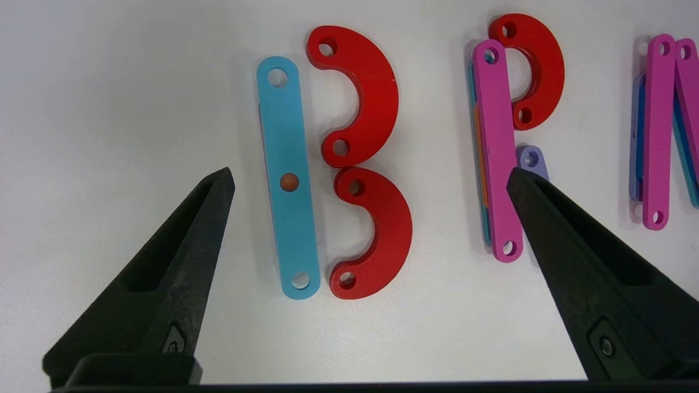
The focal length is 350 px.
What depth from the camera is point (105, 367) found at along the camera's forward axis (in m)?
0.055

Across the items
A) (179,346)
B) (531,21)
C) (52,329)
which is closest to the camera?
(179,346)

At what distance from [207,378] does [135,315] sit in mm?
138

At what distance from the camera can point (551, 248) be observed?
0.095 meters

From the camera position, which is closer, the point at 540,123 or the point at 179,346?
the point at 179,346

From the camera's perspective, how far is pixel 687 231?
26.6cm

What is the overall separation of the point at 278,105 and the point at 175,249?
103mm

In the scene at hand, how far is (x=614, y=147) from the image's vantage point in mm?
242

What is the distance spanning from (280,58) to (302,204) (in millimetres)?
72

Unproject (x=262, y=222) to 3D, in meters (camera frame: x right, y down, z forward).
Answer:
(-0.043, 0.015, 0.183)

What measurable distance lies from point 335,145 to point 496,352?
170 mm

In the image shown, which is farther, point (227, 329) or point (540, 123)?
point (540, 123)

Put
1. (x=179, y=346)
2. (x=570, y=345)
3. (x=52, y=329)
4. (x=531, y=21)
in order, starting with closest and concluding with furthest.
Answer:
(x=179, y=346) → (x=52, y=329) → (x=531, y=21) → (x=570, y=345)

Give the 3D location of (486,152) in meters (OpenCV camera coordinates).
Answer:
(0.081, -0.024, 0.202)

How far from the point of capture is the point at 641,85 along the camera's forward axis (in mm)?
239

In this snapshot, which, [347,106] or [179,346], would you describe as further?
[347,106]

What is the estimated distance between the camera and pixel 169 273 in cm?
7.7

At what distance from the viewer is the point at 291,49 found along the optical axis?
0.180m

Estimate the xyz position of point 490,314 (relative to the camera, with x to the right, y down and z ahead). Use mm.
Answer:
(93, 77, 224)

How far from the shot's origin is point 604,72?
9.24 inches

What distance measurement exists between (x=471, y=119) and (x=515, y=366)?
0.541 feet

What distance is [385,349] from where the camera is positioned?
0.206m

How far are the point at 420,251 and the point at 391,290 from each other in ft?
0.092
